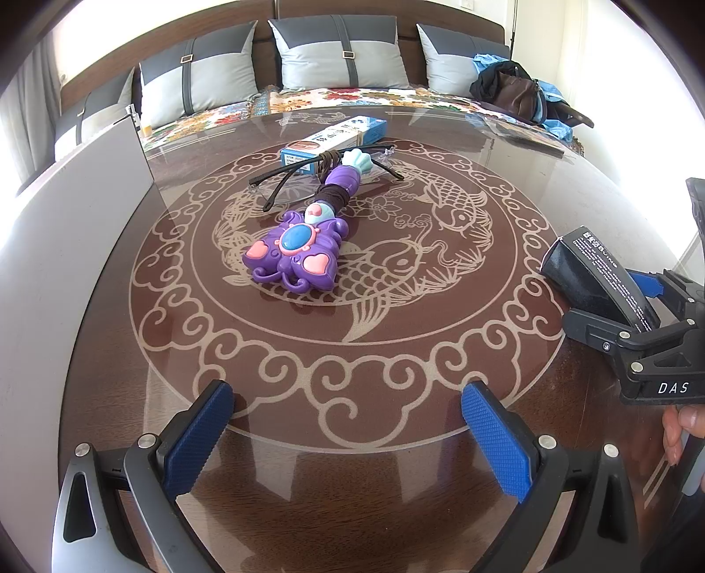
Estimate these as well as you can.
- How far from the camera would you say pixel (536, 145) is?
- Looking through the camera, pixel (536, 145) is about 0.362 m away.
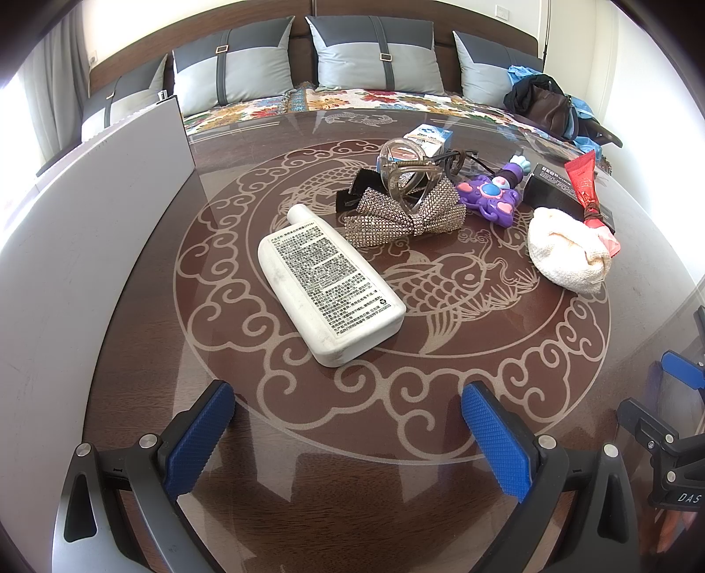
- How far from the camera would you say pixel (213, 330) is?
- Looking through the camera, pixel (213, 330) is about 0.133 m away.
